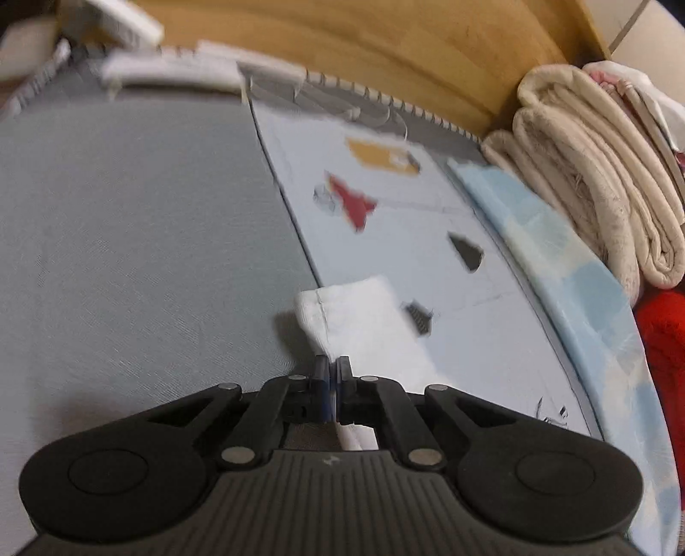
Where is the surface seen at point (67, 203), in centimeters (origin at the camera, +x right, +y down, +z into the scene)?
(-19.8, -6.2, 16.8)

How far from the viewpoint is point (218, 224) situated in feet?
0.736

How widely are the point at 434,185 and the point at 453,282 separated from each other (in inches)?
7.65

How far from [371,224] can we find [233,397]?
0.820 feet

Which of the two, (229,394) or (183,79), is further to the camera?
(183,79)

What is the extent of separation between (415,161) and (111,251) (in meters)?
0.433

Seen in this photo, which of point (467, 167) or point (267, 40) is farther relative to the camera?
point (467, 167)

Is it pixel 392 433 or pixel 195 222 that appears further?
pixel 195 222

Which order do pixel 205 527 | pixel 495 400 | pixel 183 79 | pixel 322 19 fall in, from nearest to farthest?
pixel 205 527 < pixel 495 400 < pixel 183 79 < pixel 322 19

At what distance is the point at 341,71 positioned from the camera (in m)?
0.511

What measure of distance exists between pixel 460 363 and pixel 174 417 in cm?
24.3

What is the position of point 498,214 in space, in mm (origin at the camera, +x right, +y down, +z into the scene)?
(280, -124, 487)

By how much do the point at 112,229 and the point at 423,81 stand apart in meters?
0.666

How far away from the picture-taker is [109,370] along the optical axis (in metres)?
0.137

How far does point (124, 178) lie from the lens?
20.5 cm

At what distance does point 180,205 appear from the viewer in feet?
0.715

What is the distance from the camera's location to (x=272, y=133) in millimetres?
328

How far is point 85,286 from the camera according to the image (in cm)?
15.1

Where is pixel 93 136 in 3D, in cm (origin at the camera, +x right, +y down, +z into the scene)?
(-22.7, -14.1, 20.9)

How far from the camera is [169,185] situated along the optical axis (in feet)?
0.729

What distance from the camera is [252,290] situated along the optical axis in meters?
0.208

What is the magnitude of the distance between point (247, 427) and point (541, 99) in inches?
36.40

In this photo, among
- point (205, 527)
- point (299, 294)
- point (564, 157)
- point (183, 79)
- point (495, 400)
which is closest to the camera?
point (205, 527)
